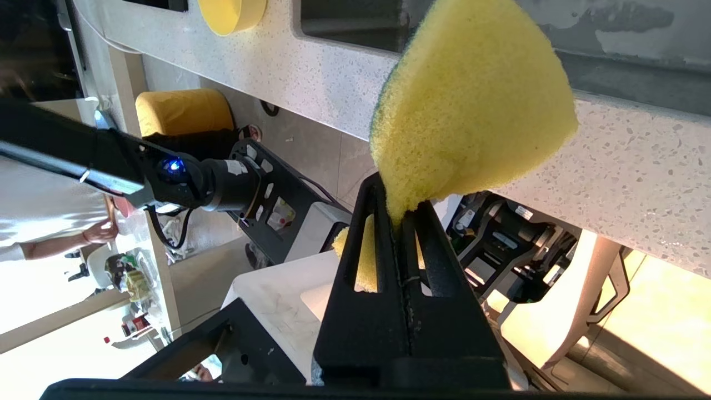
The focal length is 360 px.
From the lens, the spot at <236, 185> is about 0.583 m away.
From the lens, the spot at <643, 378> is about 1.092 m away.
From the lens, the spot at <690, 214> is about 0.240 m away.
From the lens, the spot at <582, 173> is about 0.279 m away.
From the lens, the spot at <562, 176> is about 0.290 m away.
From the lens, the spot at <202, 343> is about 0.276 m away.
